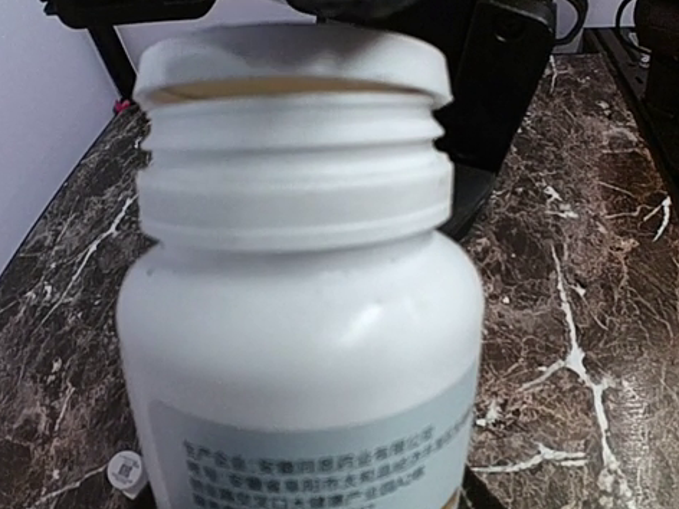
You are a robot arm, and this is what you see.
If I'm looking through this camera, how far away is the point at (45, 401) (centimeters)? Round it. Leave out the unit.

36

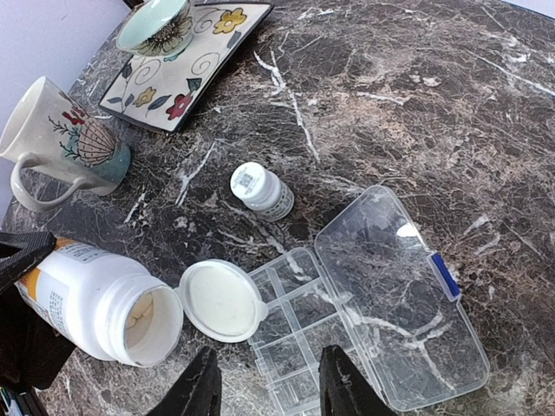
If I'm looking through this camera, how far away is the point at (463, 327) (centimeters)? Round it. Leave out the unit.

15

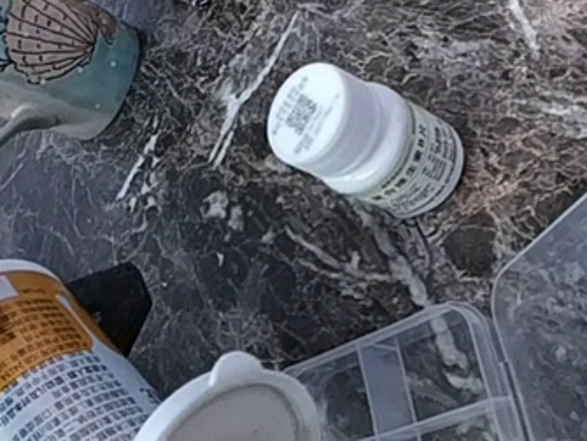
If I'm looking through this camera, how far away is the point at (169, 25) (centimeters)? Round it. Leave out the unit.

30

